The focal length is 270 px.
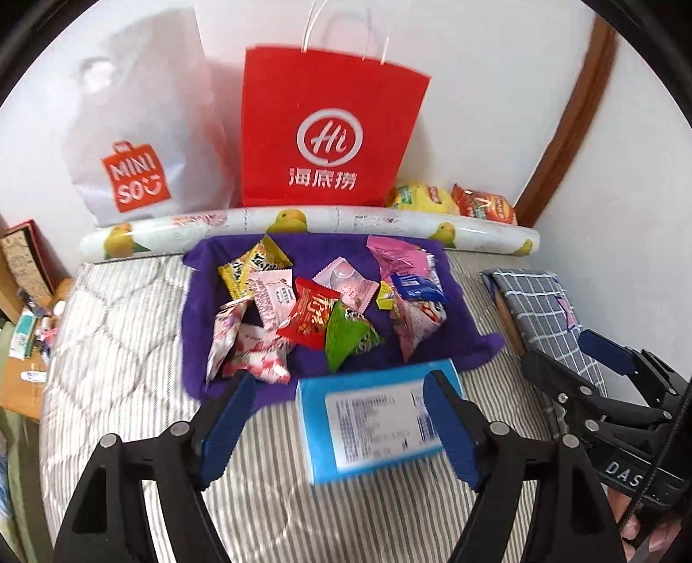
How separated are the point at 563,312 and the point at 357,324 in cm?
44.9

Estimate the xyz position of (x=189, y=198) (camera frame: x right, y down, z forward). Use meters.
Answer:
(-0.206, -0.114, 0.305)

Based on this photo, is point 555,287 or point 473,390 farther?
point 555,287

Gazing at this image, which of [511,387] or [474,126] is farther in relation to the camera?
[474,126]

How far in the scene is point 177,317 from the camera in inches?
10.99

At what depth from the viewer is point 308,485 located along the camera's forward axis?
0.20 m

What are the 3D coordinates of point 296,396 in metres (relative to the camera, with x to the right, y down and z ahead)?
(-0.045, 0.103, 0.226)

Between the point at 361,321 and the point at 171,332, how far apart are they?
0.22 metres

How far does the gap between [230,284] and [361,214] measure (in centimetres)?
19.9

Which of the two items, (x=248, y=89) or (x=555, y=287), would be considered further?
(x=555, y=287)

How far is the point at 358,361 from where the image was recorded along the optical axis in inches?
11.47

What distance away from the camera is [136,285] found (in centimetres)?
29.0

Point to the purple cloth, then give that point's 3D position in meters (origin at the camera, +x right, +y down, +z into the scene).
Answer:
(458,340), at (0.142, 0.072, 0.315)

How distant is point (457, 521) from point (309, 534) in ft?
0.52

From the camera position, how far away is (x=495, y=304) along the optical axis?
1.340 ft

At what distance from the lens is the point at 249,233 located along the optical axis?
335 mm

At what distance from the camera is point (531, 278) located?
0.44 metres

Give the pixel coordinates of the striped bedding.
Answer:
(122,348)

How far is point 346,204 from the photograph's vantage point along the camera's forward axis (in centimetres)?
40.6
